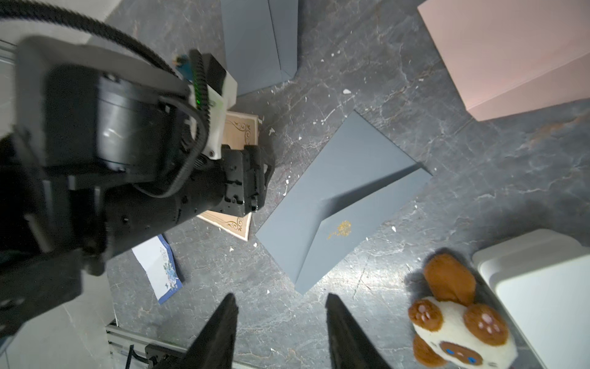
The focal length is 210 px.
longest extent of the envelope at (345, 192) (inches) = 9
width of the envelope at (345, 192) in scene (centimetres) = 11
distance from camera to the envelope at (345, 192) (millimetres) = 260
